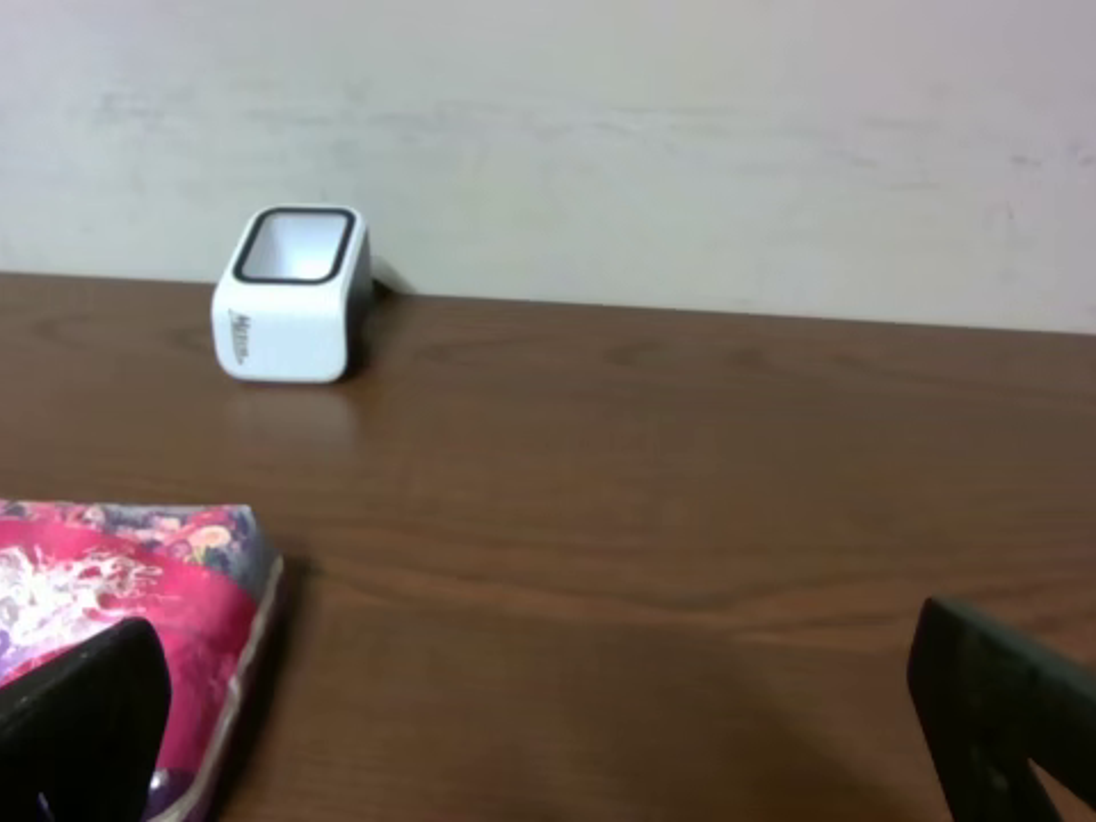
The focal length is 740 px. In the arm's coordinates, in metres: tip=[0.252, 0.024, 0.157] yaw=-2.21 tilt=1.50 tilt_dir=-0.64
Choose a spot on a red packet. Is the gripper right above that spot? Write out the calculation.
Red packet: at (28, 599)
Where the gripper would land: below the image
Error right in the image ~ -0.161 m
Error up in the image ~ 0.113 m
Image right, in the arm's axes = (cos(yaw), sin(yaw)) = (cos(-2.21), sin(-2.21)) = (-0.597, -0.803)
Image up, in the arm's axes = (-sin(yaw), cos(yaw)) = (0.803, -0.597)
Move = error right * image right + error up * image up = -0.161 * (-0.597, -0.803) + 0.113 * (0.803, -0.597) = (0.187, 0.062) m
Target = tip + move = (0.252, 0.024) + (0.187, 0.062) = (0.439, 0.086) m
Length of the move = sqrt(0.187**2 + 0.062**2) = 0.197 m
Lined up (within 0.02 m)? 0.197 >= 0.02, so no
